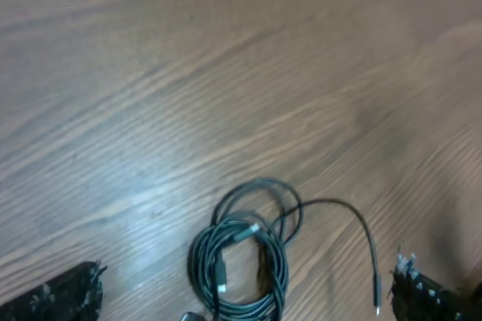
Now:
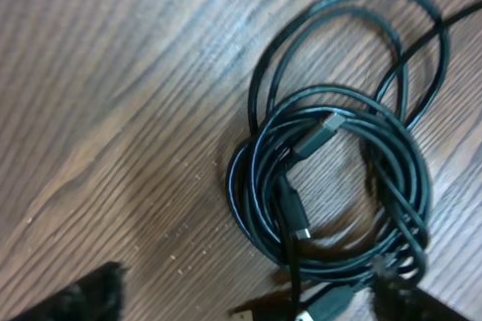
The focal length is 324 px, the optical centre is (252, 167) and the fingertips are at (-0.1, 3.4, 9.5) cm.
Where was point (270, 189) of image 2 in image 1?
[214, 256]
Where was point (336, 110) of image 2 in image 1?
[256, 224]
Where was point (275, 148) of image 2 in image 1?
[222, 234]
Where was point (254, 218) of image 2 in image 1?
[201, 270]
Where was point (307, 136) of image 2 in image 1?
[240, 232]
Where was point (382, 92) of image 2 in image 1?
[274, 226]
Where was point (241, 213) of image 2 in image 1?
[194, 266]
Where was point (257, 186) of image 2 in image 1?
[208, 252]
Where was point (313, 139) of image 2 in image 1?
[243, 233]
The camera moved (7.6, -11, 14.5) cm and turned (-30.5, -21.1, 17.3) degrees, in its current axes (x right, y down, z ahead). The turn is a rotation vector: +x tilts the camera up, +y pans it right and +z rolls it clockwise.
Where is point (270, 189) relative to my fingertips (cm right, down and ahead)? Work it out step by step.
Same point in image 1: (214, 256)
Lens distortion: small
Corrected for the turn = (214, 256) rotated by (30.5, 21.1, -17.3) degrees = (338, 68)
Parallax in y = 68 − 189 = -121 px
Pixels from centre = 68 − 167 = -99 px
Depth = (focal length × move down − pixels from centre × move ahead) / parallax = (324 × (-11) − (-99) × 14.5) / (-121) = (-3564 − (-1435.5)) / (-121) = -2128.5 / (-121) = 17.6 cm
Right of the camera = (x − centre x) × depth / focal length = (270 − 252) × 17.6 / 324 = 1.0 cm
Down from the camera = (y − centre y) × depth / focal length = (189 − 167) × 17.6 / 324 = 1.2 cm
From the fingertips = (right, down, depth) − fingertips = (1.0, 1.2, 17.6) − (-0.1, 3.4, 9.5) = (1.1, -2.2, 8.1) cm
Would the fingertips close on that exact spot? no
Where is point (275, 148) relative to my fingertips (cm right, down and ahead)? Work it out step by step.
Same point in image 1: (222, 234)
Lens distortion: small
Corrected for the turn = (222, 234) rotated by (30.5, 21.1, -17.3) degrees = (341, 43)
Parallax in y = 43 − 148 = -105 px
Pixels from centre = 43 − 167 = -124 px
Depth = (focal length × move down − pixels from centre × move ahead) / parallax = (324 × (-11) − (-124) × 14.5) / (-105) = (-3564 − (-1798)) / (-105) = -1766 / (-105) = 16.8 cm
Right of the camera = (x − centre x) × depth / focal length = (275 − 252) × 16.8 / 324 = 1.2 cm
Down from the camera = (y − centre y) × depth / focal length = (148 − 167) × 16.8 / 324 = -1.0 cm
From the fingertips = (right, down, depth) − fingertips = (1.2, -1.0, 16.8) − (-0.1, 3.4, 9.5) = (1.3, -4.4, 7.3) cm
Would the fingertips close on that exact spot? no
